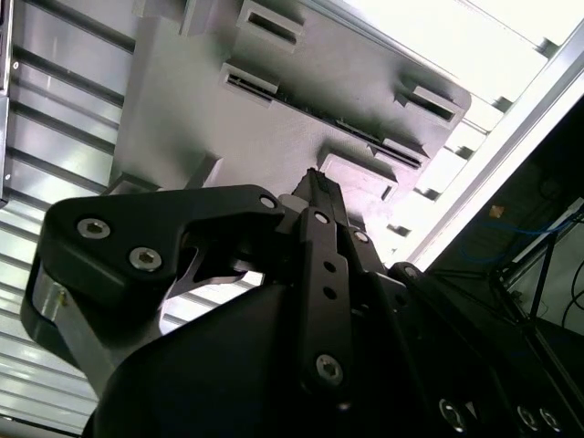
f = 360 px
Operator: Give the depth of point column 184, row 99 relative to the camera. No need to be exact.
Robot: I'd estimate 0.25 m.
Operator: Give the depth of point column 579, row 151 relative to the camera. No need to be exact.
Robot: I'd estimate 1.06 m.
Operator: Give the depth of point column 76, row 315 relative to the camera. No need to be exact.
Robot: I'd estimate 0.07 m.
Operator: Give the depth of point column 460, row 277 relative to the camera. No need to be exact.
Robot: I'd estimate 1.26 m.
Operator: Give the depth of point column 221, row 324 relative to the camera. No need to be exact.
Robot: I'd estimate 0.07 m.
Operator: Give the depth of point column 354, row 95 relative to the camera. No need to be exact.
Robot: I'd estimate 0.24 m.
